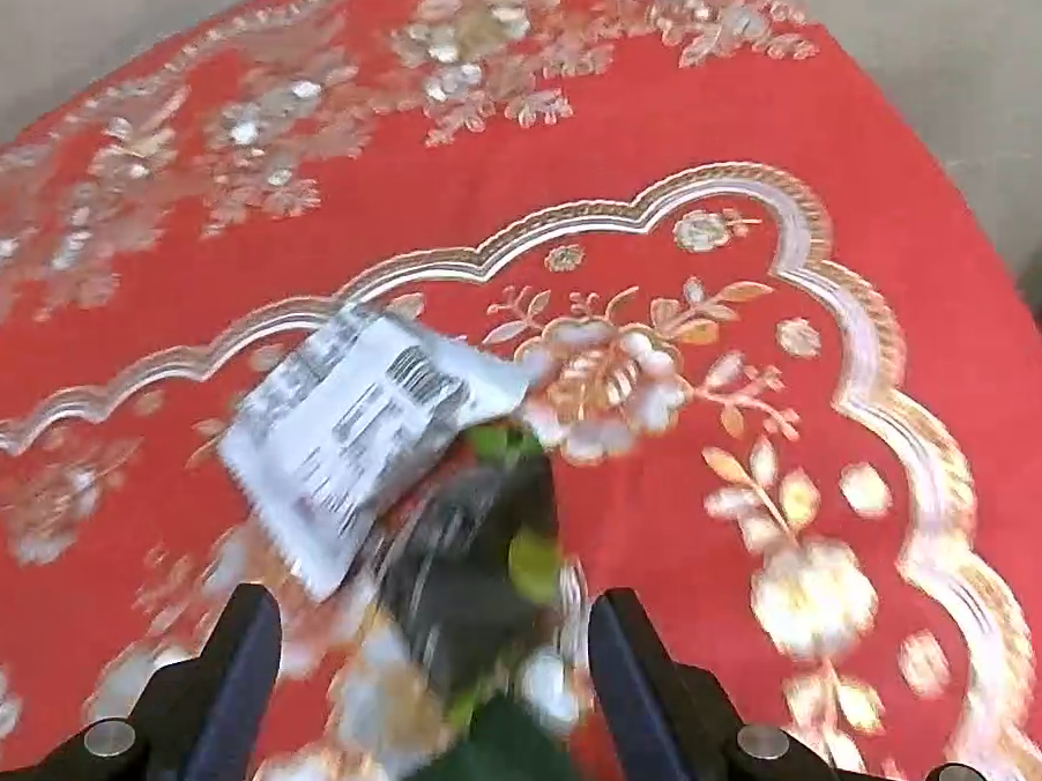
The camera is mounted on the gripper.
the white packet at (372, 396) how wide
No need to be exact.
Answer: 7 centimetres
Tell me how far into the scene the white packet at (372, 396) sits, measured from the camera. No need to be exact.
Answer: 18 centimetres
